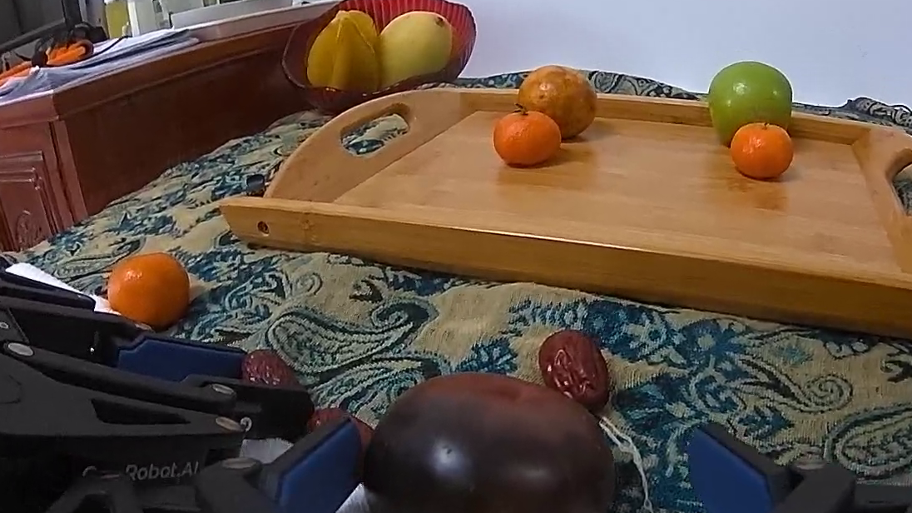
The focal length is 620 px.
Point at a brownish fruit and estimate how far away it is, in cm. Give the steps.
Pixel: (555, 92)
Edges: (529, 75), (592, 120)
Size in the image = sqrt((592 - 529)**2 + (120 - 75)**2) = 77 px
True size ~ 5.2 cm
Depth = focal length * true size / size in the image = 620 * 5.2 / 77 = 41.9 cm
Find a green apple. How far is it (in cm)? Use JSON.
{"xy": [749, 92], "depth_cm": 36.7}
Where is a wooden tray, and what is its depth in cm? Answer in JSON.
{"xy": [642, 207], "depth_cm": 31.2}
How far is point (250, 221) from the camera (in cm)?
30.4
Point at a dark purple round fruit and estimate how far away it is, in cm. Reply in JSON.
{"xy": [481, 470], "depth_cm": 13.7}
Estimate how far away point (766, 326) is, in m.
0.229
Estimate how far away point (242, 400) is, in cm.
17.3
